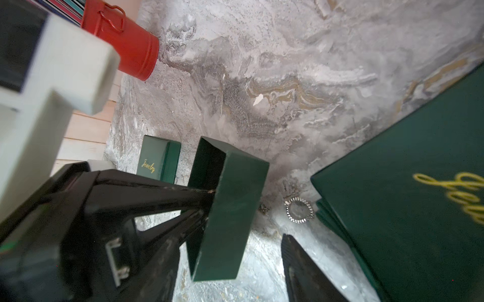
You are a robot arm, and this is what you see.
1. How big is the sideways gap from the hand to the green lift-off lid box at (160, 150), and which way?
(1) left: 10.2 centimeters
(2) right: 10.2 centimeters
(1)
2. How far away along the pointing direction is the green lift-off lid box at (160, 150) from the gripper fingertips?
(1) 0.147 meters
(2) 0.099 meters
(1)
